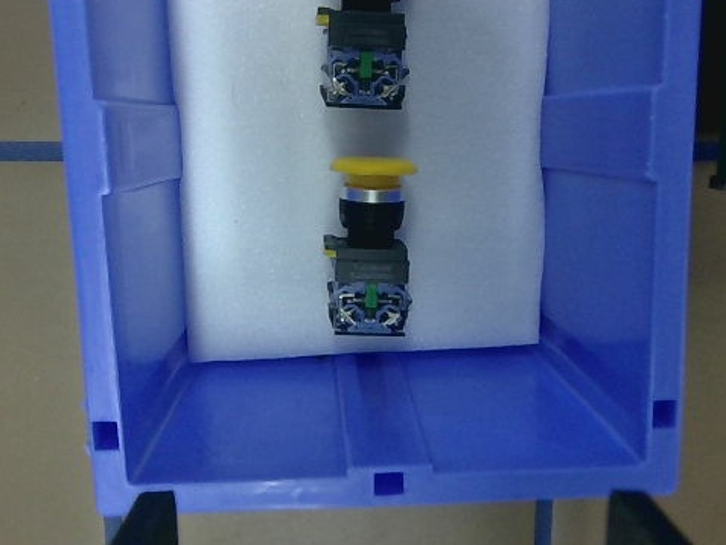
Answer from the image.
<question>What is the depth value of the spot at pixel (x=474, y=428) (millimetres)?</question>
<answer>274</answer>
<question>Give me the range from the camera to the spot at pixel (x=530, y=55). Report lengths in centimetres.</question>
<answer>32.3</answer>
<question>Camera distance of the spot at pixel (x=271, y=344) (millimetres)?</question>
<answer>340</answer>
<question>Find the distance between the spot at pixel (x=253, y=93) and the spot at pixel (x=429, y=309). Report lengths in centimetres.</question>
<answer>13.2</answer>
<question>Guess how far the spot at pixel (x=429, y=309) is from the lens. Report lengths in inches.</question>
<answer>13.5</answer>
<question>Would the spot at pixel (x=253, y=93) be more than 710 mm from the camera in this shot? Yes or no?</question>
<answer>No.</answer>
